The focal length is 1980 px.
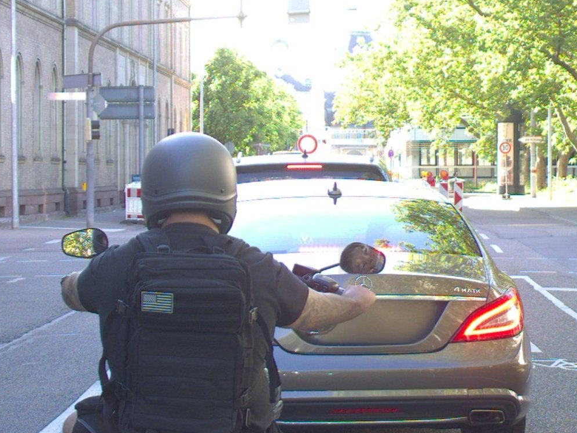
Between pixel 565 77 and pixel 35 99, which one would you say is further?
pixel 565 77

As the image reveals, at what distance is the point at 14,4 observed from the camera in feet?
164

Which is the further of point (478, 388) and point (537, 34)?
point (537, 34)

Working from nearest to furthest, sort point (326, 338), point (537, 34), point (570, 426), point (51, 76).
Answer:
point (326, 338), point (570, 426), point (51, 76), point (537, 34)

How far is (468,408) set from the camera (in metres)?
9.13

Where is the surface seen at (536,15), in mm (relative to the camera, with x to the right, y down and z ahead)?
(8710, -7005, 69308)

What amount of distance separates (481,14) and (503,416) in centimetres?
6885

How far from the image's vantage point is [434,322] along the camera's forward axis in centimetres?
910

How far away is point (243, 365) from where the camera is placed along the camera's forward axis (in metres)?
4.91

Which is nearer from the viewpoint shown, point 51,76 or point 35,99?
point 35,99

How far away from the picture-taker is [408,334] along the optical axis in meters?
9.17

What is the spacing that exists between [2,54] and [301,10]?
8091 mm

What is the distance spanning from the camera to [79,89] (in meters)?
60.7

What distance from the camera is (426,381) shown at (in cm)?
905

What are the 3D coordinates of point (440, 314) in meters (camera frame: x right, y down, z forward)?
(0.70, 0.45, 9.20)

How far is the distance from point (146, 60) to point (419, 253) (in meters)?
64.8

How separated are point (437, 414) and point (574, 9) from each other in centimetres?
6320

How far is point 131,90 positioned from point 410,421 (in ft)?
185

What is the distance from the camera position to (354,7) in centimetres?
5167

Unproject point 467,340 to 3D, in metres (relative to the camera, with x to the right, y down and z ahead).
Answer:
(0.83, 0.57, 9.20)

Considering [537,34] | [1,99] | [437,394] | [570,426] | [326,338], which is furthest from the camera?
[537,34]

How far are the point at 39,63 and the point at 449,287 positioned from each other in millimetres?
45649

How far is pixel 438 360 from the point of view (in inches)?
361
